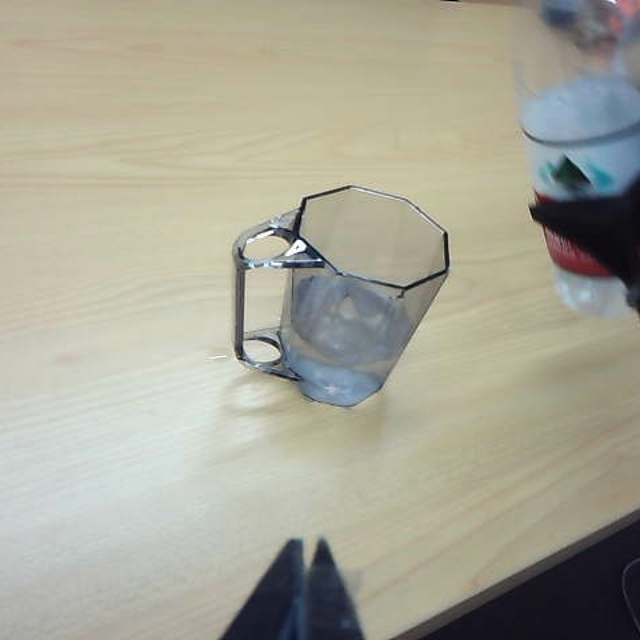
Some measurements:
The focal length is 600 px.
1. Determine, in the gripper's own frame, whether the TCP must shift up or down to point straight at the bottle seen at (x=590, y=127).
up
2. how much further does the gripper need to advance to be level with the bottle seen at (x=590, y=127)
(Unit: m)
0.228 metres
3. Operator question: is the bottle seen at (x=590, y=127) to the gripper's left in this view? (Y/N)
N
